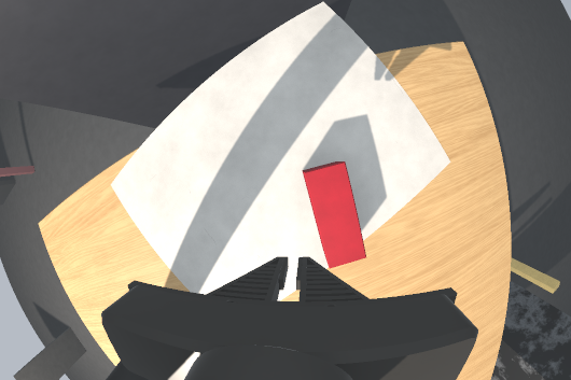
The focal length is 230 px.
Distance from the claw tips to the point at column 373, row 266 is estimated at 0.210 metres.
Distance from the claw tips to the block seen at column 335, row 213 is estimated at 0.107 metres.
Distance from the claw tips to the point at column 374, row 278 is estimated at 0.221 metres.
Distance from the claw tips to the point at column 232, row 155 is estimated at 0.188 metres.
